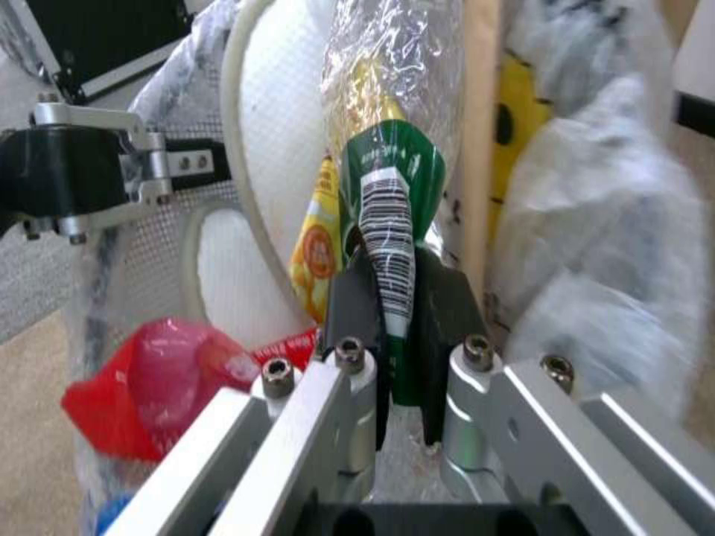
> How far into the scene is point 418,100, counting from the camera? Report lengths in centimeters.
about 11.6 centimeters
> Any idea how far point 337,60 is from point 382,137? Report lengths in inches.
about 1.2 inches
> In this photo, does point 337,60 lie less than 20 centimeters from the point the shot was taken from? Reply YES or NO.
YES
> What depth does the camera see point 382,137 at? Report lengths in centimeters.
about 11.3 centimeters
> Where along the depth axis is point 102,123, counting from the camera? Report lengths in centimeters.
about 15.8 centimeters
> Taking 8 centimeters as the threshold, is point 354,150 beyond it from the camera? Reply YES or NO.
YES
